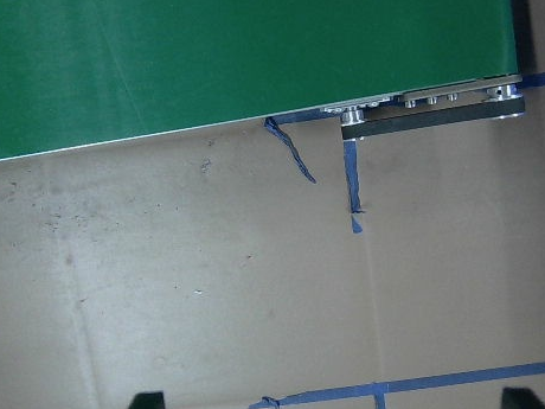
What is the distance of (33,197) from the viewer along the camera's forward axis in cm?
46.4

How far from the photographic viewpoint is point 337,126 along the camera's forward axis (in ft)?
1.45

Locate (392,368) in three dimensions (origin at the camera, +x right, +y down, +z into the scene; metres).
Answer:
(0.103, 0.140, 0.469)

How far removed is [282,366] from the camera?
18.69 inches

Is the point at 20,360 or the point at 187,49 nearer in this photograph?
the point at 187,49

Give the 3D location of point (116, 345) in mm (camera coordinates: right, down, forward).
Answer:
(-134, 122, 480)

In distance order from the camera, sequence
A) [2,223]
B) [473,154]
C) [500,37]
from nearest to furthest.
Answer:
[500,37] → [473,154] → [2,223]

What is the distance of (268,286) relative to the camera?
0.47m

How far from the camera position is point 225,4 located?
0.36m

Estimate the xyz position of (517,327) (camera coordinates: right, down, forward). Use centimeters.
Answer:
(20.6, 10.4, 45.8)

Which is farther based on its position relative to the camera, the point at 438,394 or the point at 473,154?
the point at 438,394

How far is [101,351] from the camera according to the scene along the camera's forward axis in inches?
18.95

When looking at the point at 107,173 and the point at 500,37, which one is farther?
the point at 107,173

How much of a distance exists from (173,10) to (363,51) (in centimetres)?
12.9

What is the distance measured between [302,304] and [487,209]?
0.17 metres

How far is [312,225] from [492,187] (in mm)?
150

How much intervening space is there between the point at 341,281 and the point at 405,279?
53 mm

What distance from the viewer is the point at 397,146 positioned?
1.451ft

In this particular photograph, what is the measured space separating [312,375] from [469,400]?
137 mm

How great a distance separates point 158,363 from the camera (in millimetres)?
480

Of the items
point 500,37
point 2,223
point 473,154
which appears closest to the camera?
point 500,37

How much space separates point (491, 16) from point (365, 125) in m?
0.11

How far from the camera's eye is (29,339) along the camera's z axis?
1.585 ft
